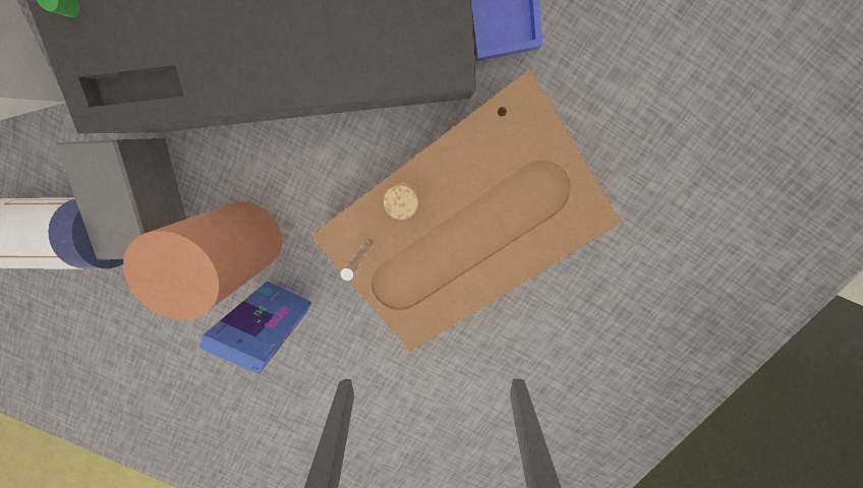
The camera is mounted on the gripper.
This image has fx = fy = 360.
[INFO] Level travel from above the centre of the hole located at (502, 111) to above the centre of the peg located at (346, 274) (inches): 4.1
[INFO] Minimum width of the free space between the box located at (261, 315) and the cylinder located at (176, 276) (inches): 0.4
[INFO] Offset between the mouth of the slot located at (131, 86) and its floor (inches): 0.4
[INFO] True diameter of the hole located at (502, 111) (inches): 0.2
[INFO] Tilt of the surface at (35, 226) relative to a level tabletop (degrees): 27
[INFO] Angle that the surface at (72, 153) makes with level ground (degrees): 0
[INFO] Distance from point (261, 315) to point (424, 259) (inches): 4.5
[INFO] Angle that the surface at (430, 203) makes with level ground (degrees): 0
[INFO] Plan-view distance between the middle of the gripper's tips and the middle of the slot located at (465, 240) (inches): 0.9
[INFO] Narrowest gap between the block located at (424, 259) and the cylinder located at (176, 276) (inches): 1.5
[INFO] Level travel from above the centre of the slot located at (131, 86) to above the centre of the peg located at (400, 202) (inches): 5.7
